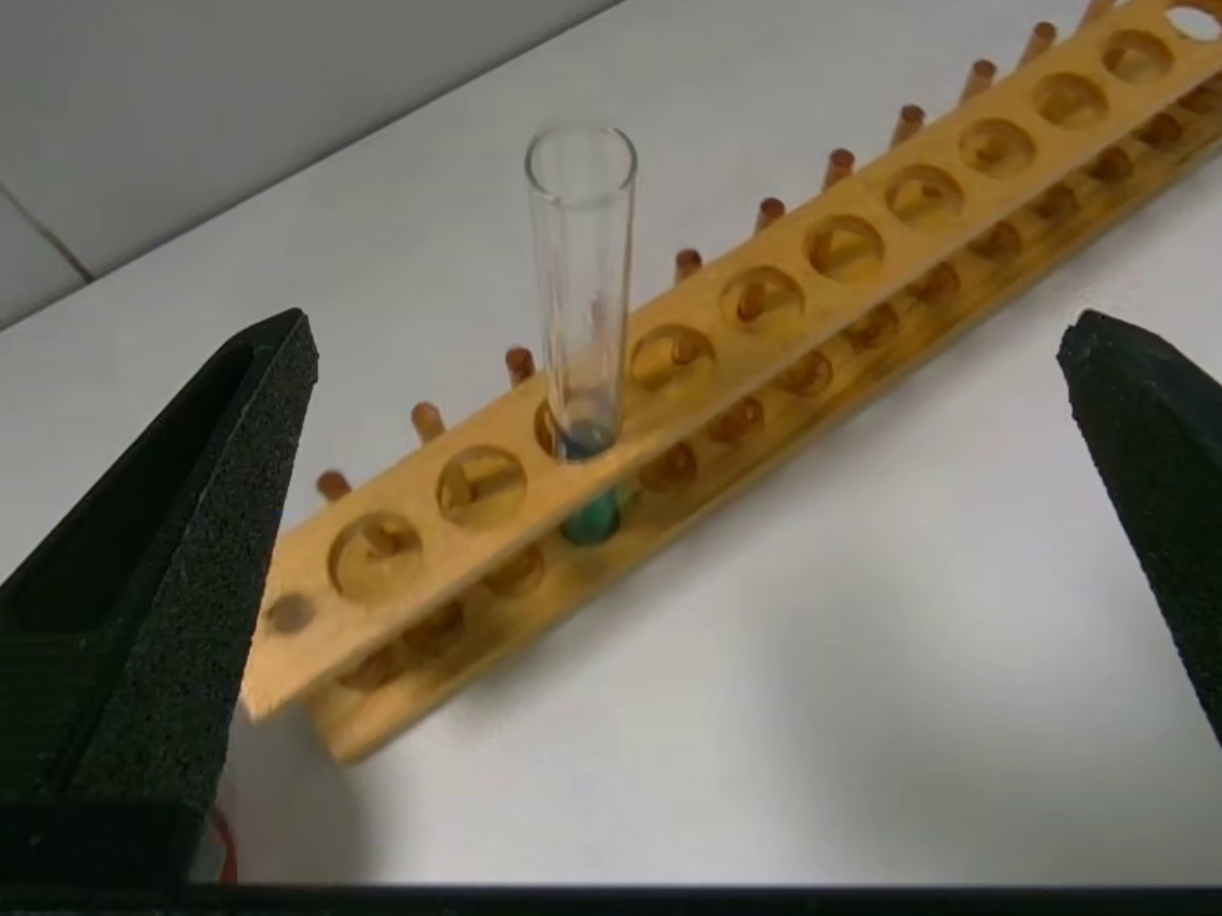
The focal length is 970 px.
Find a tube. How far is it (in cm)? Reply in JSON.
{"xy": [582, 160], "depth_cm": 15.4}
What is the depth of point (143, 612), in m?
0.076
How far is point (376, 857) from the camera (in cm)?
27.5
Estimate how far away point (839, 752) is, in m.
0.281
